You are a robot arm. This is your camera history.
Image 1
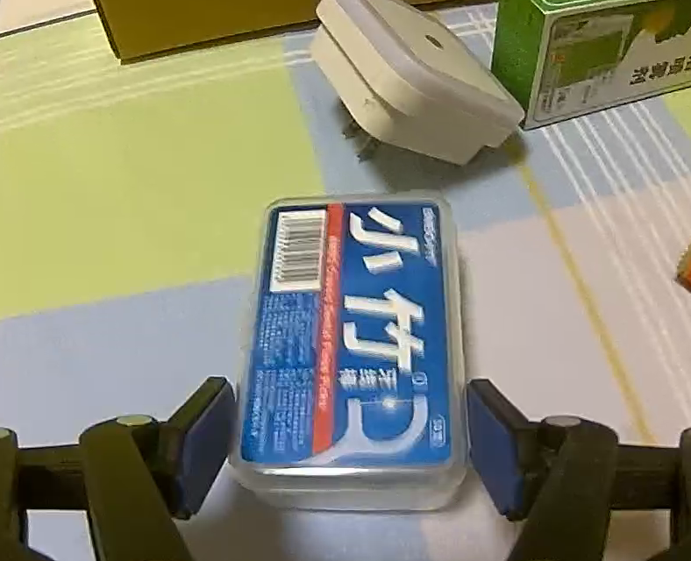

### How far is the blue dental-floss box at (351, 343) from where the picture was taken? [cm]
14.9

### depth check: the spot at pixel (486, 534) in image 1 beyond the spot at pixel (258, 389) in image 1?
Yes

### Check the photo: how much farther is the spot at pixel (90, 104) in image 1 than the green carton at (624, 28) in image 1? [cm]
5.0

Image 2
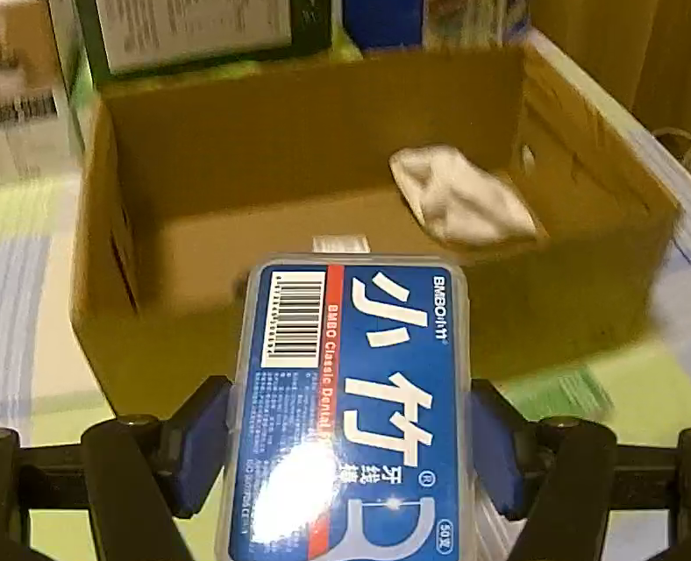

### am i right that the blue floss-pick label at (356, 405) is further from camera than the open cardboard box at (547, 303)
No

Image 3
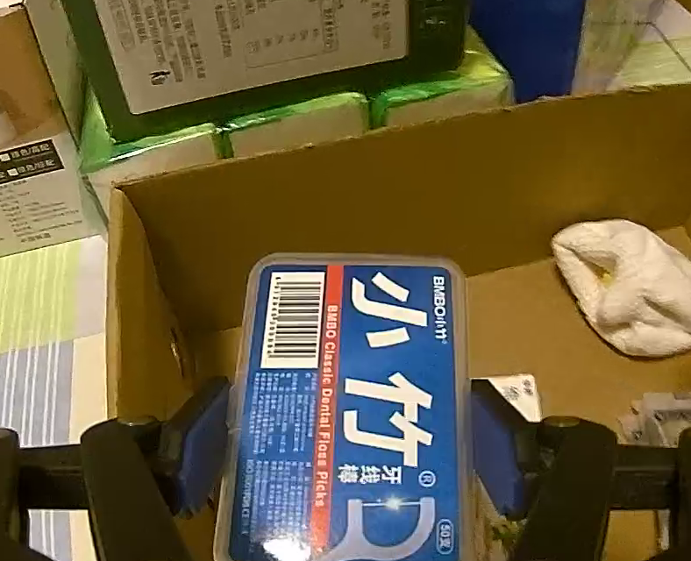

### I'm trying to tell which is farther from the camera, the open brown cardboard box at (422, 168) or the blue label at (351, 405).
open brown cardboard box

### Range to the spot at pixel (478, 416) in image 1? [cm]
13.2

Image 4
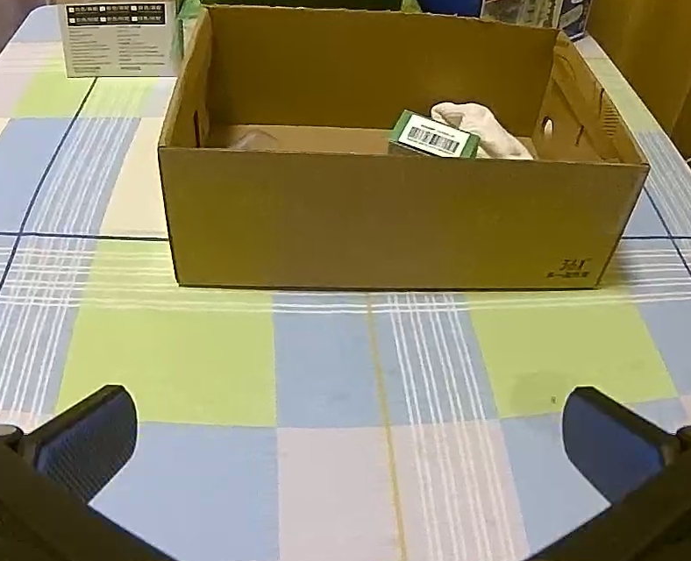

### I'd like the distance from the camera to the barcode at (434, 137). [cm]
42.6

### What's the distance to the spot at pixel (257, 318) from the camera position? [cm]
47.5

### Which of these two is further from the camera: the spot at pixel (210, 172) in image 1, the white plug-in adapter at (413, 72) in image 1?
spot at pixel (210, 172) in image 1

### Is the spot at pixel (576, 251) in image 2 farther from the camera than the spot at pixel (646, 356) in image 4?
No

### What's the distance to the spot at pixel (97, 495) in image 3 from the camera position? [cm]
7.9

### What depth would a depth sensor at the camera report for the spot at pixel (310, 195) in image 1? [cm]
22.7

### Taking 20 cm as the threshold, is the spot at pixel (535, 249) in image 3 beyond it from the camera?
Yes

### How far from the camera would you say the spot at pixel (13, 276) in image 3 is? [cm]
41.1

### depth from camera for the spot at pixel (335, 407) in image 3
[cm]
14.0

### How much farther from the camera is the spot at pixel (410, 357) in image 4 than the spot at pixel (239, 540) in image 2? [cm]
33.5

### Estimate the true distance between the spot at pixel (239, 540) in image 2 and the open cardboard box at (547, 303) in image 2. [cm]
27.5

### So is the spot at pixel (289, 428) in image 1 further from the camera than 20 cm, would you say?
No

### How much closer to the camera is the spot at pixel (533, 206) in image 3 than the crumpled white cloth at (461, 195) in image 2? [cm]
13.7

